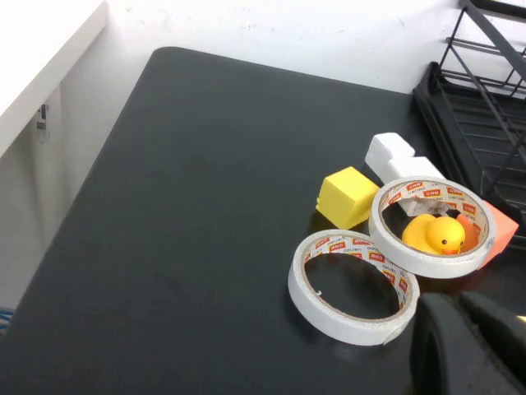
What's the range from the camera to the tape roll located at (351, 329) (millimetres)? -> 328 millimetres.
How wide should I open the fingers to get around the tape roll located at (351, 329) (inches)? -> 3.6 inches.
